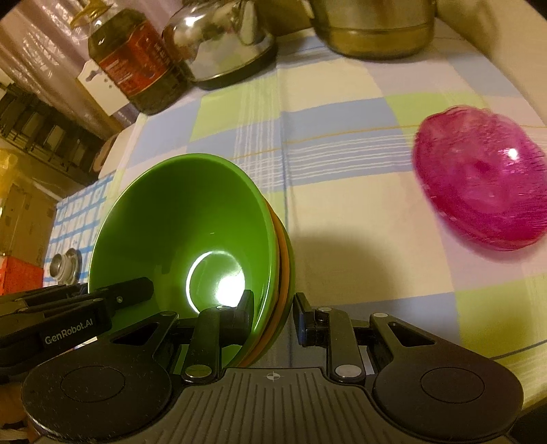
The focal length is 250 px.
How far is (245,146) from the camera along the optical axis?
0.376 metres

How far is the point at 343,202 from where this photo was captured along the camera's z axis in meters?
0.281

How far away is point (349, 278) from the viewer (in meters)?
0.246

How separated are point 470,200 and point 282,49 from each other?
1.658 feet

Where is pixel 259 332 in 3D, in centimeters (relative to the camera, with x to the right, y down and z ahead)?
(-0.4, 3.9, 10.0)

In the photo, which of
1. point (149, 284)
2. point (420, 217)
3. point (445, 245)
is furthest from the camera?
point (420, 217)

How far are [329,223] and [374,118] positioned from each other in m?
0.175

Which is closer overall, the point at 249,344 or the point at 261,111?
the point at 249,344

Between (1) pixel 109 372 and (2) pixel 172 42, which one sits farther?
(2) pixel 172 42

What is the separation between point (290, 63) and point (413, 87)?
254 millimetres

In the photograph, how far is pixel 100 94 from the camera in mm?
1093

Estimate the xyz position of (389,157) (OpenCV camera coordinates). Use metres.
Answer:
(0.148, -0.098, 0.281)

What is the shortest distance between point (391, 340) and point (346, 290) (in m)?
0.180

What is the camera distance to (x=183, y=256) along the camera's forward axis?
0.620 ft

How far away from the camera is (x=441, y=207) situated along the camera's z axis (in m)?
0.197

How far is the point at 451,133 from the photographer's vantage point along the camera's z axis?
228mm

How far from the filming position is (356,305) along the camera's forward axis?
234 mm

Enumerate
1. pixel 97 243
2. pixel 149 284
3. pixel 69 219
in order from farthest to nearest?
pixel 69 219, pixel 149 284, pixel 97 243

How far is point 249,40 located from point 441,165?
405mm

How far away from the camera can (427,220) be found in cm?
23.6

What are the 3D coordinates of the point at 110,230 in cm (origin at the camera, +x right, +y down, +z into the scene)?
(-11.3, -0.4, 15.5)

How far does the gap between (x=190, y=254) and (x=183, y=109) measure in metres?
0.449
